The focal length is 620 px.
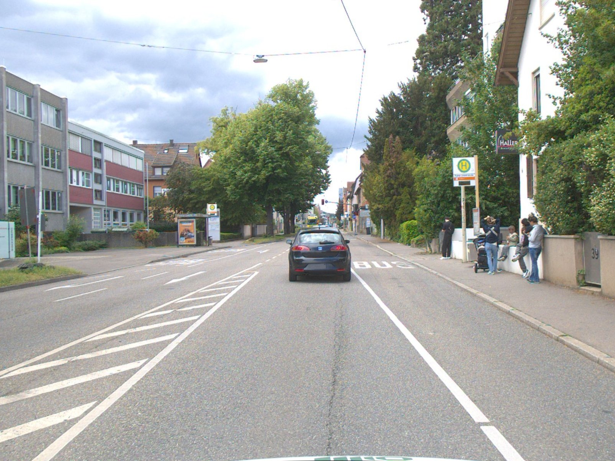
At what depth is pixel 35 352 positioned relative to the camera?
7.46m

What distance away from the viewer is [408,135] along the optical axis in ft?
180

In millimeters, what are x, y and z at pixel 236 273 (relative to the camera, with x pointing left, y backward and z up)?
(2179, -19204, -1263)

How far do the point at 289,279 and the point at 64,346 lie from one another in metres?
9.22

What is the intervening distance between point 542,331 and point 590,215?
3.70m

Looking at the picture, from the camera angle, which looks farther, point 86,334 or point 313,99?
point 313,99

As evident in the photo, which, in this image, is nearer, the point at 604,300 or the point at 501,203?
the point at 604,300

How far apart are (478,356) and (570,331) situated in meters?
1.92

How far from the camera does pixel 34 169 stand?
155 ft

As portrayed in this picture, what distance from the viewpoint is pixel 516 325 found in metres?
8.92

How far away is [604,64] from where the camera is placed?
12.5 m

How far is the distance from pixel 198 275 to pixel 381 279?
5.83m

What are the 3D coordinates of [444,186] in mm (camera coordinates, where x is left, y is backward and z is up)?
(-6604, -29752, 2023)

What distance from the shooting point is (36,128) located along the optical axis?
155ft

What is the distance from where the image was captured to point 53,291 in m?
16.6

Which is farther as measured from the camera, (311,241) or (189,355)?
(311,241)

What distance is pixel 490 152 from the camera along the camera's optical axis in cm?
3106

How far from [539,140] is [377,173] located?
114ft

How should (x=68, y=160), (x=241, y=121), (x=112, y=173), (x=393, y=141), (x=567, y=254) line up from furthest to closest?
(x=241, y=121) → (x=112, y=173) → (x=68, y=160) → (x=393, y=141) → (x=567, y=254)

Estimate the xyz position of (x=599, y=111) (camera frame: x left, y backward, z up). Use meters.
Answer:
(-5.99, -12.53, 2.32)

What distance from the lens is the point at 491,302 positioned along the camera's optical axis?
11.7 metres

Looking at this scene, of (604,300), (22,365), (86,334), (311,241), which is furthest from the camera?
(311,241)

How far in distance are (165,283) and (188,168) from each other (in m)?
61.3
